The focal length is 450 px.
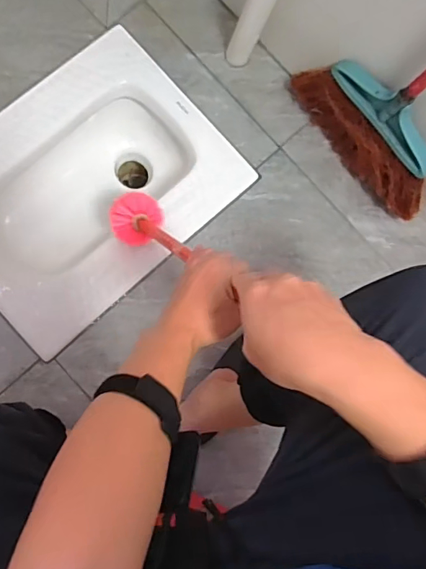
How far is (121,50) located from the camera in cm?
88.3

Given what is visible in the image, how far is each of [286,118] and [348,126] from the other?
0.132 m

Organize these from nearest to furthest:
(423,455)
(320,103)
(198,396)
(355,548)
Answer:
(423,455) < (355,548) < (198,396) < (320,103)

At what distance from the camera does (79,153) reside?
36.19 inches

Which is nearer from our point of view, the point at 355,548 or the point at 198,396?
the point at 355,548

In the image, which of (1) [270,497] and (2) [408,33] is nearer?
(1) [270,497]

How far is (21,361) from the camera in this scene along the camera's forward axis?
2.451ft

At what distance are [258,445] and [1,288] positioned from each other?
53.9 centimetres

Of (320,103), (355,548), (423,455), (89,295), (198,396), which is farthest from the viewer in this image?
(320,103)

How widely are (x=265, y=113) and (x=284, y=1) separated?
0.618 feet

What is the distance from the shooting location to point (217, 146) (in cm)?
90.8

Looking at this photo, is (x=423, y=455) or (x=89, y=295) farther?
(x=89, y=295)

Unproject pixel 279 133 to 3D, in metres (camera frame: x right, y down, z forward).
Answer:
(0.124, -0.300, 0.939)

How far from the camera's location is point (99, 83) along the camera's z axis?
33.92 inches

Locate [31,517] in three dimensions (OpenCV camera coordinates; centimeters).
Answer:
(-11.3, 14.4, 25.7)

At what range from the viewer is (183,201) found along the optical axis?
0.859 metres

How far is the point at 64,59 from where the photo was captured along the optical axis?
85.7 cm

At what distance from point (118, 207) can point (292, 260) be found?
346 mm

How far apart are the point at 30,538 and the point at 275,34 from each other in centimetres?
95.0

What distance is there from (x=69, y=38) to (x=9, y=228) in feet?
1.288

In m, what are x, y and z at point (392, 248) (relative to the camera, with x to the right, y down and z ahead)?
(0.348, -0.068, 0.961)

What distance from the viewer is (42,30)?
33.61 inches

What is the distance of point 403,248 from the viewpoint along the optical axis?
962 mm
